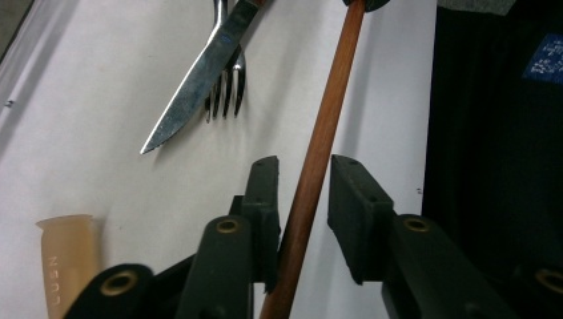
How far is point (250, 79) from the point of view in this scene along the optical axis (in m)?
0.164

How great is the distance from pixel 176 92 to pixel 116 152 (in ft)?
0.147

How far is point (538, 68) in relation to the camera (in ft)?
0.676

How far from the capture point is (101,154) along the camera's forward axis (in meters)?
0.151

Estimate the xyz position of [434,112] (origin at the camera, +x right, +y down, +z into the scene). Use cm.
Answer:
(11.2, -3.5, 21.2)

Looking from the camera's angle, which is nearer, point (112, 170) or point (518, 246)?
point (112, 170)

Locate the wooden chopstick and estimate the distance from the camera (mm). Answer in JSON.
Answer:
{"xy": [325, 125], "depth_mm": 91}

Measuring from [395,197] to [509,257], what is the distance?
3.57 inches

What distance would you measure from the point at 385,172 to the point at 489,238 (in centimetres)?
9.2

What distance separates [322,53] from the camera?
0.554 ft

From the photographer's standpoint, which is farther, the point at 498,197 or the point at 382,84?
the point at 498,197

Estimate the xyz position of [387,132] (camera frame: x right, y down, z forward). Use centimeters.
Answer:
(5.7, -1.5, 15.5)

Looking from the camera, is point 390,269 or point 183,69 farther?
point 183,69

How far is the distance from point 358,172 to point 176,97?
10.6 centimetres

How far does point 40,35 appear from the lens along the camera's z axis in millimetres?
171

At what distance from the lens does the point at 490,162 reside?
194mm

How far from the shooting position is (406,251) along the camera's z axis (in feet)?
0.199

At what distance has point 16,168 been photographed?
14.8 centimetres
